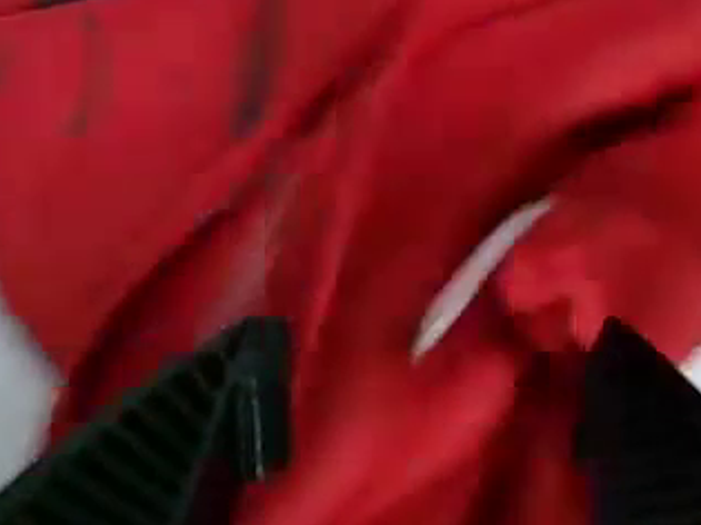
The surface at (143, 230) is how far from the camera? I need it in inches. 6.5
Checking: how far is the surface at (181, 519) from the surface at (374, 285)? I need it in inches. 2.7
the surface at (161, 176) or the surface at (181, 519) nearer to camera surface at (181, 519)
